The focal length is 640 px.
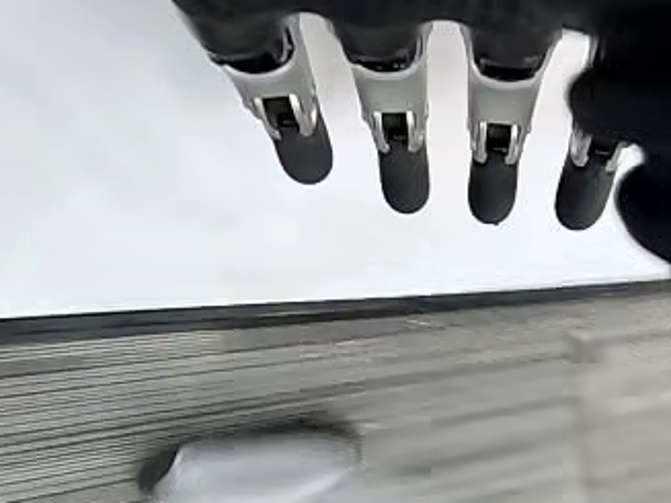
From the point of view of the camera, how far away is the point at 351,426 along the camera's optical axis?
58.3 cm

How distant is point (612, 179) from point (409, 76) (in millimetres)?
54

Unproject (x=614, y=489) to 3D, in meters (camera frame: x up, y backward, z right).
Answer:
(-0.266, -0.657, 0.314)

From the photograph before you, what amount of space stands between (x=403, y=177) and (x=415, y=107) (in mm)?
32

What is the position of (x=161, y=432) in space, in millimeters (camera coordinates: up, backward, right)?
(-149, -543, -142)

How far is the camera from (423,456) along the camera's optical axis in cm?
59.7

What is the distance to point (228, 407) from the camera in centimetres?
56.0

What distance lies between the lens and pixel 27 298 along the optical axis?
1.728 ft

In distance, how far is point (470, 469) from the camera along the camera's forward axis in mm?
610

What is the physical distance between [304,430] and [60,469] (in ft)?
0.622

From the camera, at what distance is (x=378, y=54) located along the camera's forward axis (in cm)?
12.1

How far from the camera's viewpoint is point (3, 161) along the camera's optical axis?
0.483m

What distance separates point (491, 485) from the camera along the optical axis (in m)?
0.613

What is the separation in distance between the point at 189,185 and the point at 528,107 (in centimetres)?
40.1

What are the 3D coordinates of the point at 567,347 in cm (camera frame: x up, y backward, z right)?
(-10.3, -67.3, 25.5)

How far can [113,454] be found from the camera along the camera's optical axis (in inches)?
20.91
